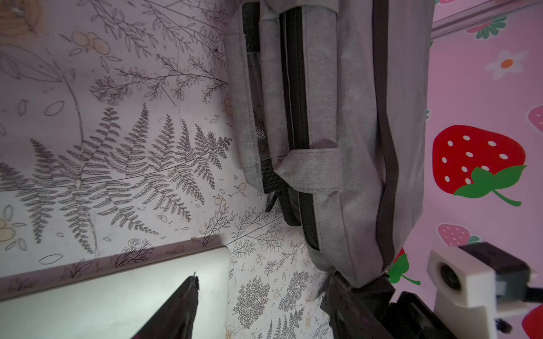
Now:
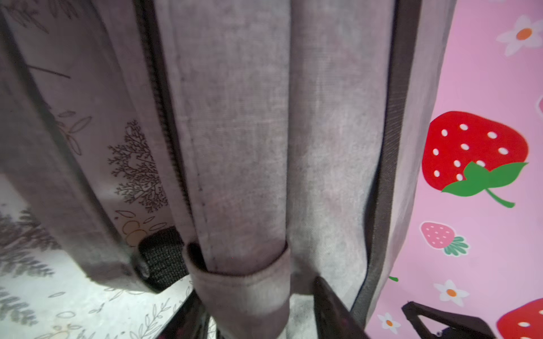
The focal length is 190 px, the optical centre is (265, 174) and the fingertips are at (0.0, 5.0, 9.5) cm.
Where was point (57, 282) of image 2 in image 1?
[222, 173]
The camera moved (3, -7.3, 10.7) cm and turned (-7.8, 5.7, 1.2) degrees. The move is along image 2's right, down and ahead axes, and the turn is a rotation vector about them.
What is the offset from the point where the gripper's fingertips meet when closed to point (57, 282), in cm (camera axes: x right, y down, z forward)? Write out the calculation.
In image 1: (222, 173)
Lens distortion: small
Corrected for the turn = (222, 173) rotated by (7.8, -5.7, -1.2) degrees = (201, 148)
Parallax in x = 201 - 57 = 144 px
Pixels from centre = 201 - 265 = -64 px
Depth = (focal length · move right - pixels from centre · move ahead) / parallax = (190 · 3 - (-64) · 10.7) / 144 = (570 - (-684.8)) / 144 = 1254.8 / 144 = 8.7 cm
Right of the camera ≈ -9.6 cm
Down from the camera ≈ 4.7 cm
Offset = (right, down, depth) - fingertips = (-9.6, 4.7, 8.7) - (0.0, 5.0, 9.5) = (-9.6, -0.3, -0.8) cm
Would the fingertips close on that exact spot? no
